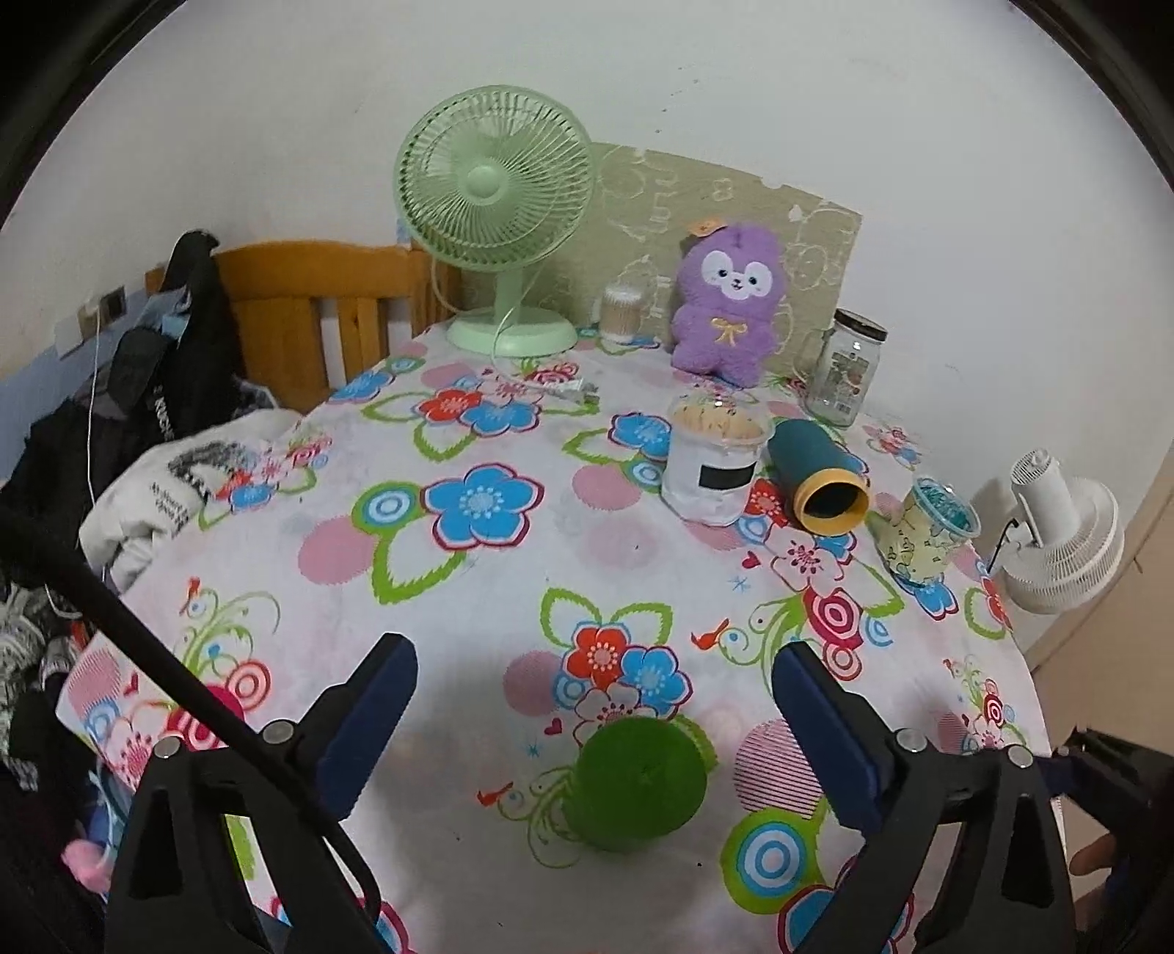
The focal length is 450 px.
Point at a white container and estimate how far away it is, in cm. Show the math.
Position in the image: (715, 458)
Endpoints: (668, 443), (757, 469)
Apparent span = √((757 − 668)² + (469 − 443)²) = 93 px
Actual span ≈ 6.5 cm
Distance = focal length × actual span ÷ apparent span = 450 × 6.5 ÷ 93 = 31.5 cm
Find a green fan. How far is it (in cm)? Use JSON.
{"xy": [493, 213], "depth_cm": 37.6}
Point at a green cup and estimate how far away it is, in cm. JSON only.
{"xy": [636, 781], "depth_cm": 14.2}
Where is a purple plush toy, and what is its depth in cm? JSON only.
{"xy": [729, 309], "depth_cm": 49.6}
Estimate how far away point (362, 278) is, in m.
0.601
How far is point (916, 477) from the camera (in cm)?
45.6
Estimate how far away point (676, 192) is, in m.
0.495
